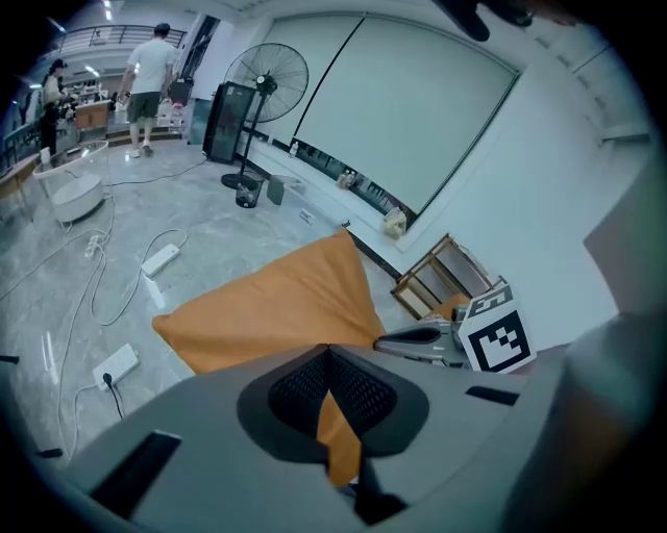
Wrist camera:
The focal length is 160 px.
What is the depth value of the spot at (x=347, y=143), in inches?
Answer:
55.8
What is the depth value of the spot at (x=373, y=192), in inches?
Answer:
67.5
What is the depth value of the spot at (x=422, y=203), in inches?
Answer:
52.6
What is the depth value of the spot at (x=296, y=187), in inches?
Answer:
57.9
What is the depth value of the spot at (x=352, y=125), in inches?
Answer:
51.5
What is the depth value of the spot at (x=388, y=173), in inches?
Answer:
54.0
